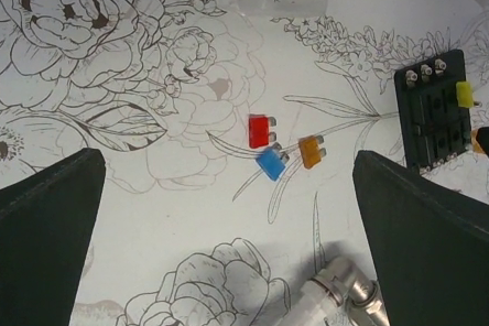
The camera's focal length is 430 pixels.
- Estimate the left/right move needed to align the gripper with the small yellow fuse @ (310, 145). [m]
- Around 0.058 metres to the right.
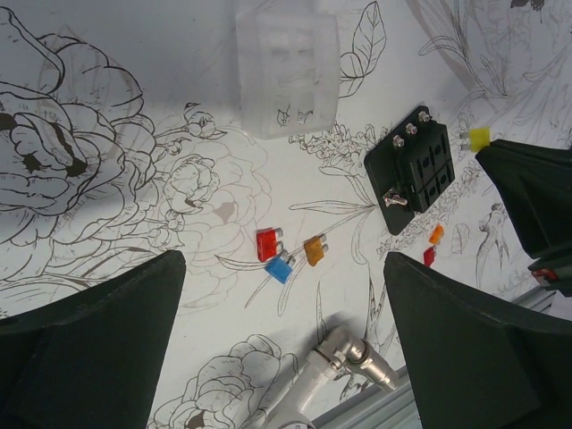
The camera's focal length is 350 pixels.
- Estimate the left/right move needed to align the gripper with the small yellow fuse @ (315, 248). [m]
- Around 0.027 metres to the right.
